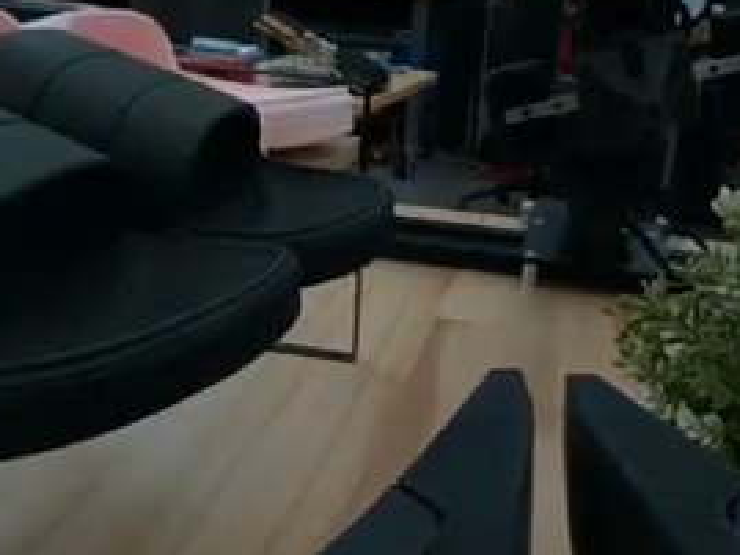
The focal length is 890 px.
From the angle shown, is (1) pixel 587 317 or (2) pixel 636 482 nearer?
(2) pixel 636 482

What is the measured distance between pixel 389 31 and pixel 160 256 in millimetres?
4900

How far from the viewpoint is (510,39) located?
15.988 feet

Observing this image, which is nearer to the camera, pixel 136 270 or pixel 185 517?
pixel 136 270

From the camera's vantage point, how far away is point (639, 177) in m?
0.73

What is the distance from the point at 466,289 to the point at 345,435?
26.2 cm

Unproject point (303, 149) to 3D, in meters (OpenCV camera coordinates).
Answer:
(-0.032, -0.064, 0.454)

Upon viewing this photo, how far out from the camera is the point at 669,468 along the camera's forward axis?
2.97 inches

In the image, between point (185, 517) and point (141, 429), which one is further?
point (141, 429)

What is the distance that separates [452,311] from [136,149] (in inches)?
17.57

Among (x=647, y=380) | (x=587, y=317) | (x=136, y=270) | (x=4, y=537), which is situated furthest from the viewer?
(x=587, y=317)

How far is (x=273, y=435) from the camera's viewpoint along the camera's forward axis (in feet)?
1.62

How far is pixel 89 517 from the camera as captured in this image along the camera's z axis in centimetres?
42.0

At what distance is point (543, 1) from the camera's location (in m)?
4.79

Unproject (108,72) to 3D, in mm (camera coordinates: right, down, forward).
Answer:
(-80, -64, 287)

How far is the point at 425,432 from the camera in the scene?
0.51 meters

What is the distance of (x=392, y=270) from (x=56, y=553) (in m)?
0.42

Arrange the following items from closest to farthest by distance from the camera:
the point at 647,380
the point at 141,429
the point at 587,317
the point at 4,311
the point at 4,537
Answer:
the point at 4,311 < the point at 647,380 < the point at 4,537 < the point at 141,429 < the point at 587,317

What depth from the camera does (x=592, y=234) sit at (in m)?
0.76

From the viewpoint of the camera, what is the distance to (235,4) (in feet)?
9.88

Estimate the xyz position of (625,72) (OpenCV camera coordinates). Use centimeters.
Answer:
(15.9, -12.7, 53.6)

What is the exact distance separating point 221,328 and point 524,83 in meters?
0.42

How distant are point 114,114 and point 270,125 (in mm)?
168
